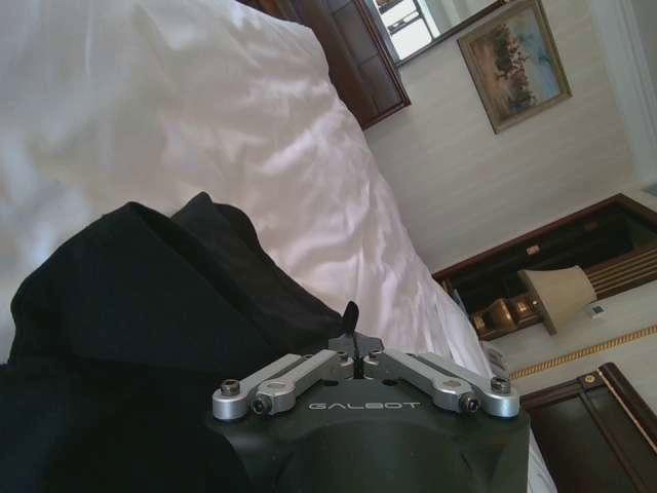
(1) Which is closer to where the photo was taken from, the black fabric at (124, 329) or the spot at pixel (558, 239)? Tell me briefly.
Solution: The black fabric at (124, 329) is closest.
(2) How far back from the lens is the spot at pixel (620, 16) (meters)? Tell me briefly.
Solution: Somewhere near 2.85 meters.
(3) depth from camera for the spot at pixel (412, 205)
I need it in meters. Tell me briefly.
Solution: The spot at pixel (412, 205) sits about 3.62 meters away.
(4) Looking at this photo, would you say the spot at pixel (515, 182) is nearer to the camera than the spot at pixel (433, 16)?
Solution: No
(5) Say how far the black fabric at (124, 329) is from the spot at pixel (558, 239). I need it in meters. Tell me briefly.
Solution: My estimate is 3.87 meters.
